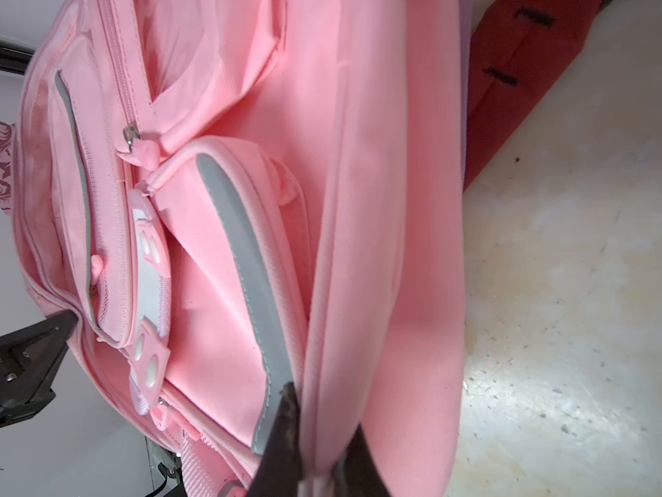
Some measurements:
[request] Which is further off, the spot at [198, 201] or the spot at [32, 25]?
Options: the spot at [198, 201] | the spot at [32, 25]
[reply] the spot at [32, 25]
[request] distance camera the spot at [164, 222]
Options: 50.6 centimeters | 14.9 centimeters | 8.1 centimeters | 27.5 centimeters
[reply] 14.9 centimeters
[request] Distance of the spot at [573, 72] relative to the spot at [32, 25]?
Options: 378.5 centimeters | 132.4 centimeters | 78.3 centimeters | 223.9 centimeters
[reply] 78.3 centimeters
[request] Estimate the camera's range to the spot at [477, 188].
Options: 10.7 centimeters | 25.8 centimeters | 40.1 centimeters | 16.6 centimeters
[reply] 16.6 centimeters
[request] distance camera the spot at [573, 72]
Options: 6.5 centimeters | 13.5 centimeters
[reply] 13.5 centimeters
[request] Need depth of the spot at [509, 65] from the camera.
Options: 13.5 centimeters | 8.2 centimeters | 36.4 centimeters | 22.2 centimeters
[reply] 13.5 centimeters
